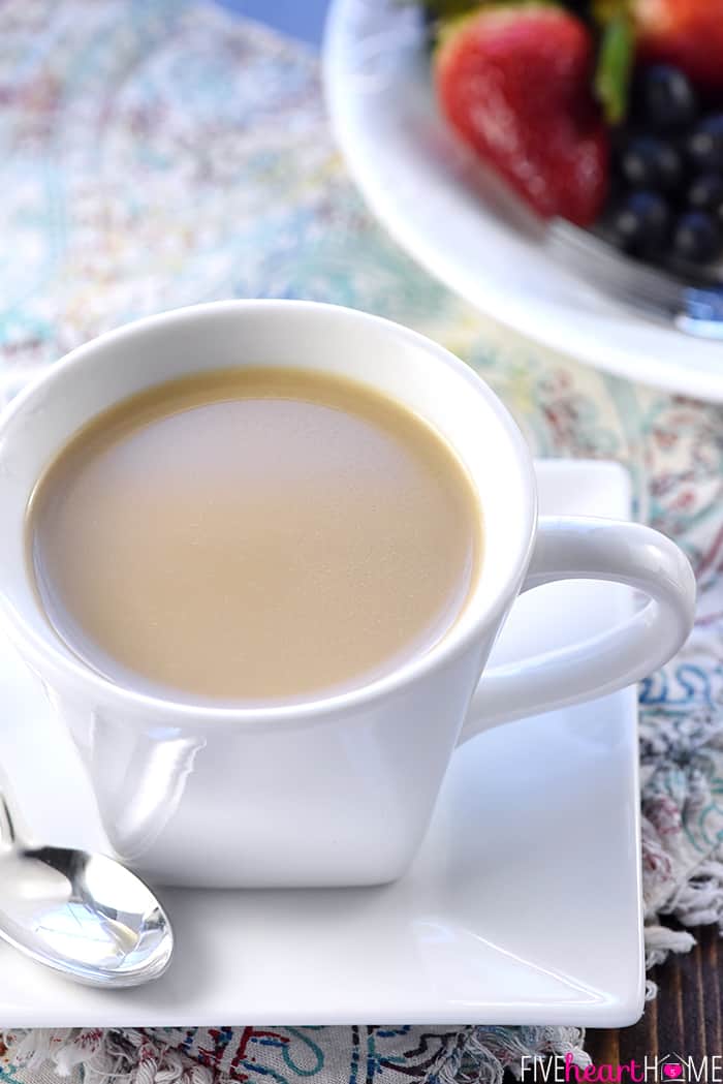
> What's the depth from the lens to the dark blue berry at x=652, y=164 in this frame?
About 44.7 centimetres
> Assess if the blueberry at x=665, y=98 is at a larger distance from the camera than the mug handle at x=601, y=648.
Yes
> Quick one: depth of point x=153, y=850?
About 30.7 centimetres
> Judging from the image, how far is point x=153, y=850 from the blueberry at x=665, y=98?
About 22.5 centimetres
